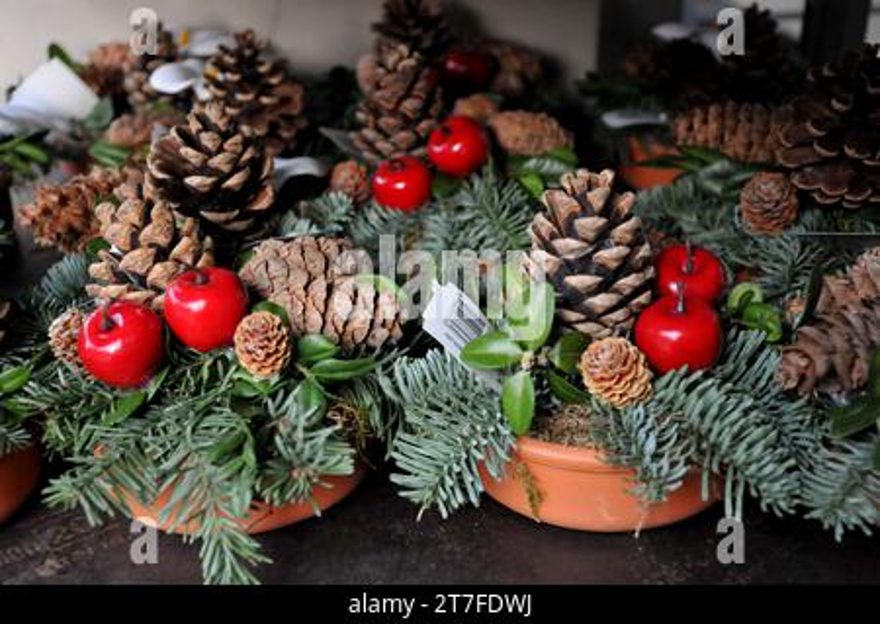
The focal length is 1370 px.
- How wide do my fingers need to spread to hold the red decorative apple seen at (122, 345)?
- 5.3 centimeters.
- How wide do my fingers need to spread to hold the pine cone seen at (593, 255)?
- 7.7 centimeters.
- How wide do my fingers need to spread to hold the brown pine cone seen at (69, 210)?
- 5.1 centimeters.
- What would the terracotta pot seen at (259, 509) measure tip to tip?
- 14.7 centimeters.
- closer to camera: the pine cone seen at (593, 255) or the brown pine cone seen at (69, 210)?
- The pine cone.
